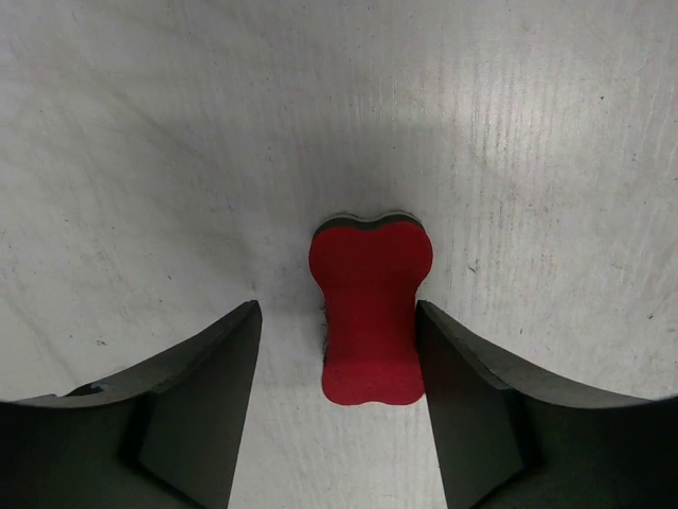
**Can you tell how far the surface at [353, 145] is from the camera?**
Approx. 0.135 metres.

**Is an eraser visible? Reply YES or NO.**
YES.

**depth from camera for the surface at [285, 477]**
Approx. 0.200 metres.

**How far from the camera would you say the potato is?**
I can't answer that: there isn't a potato in the photo.

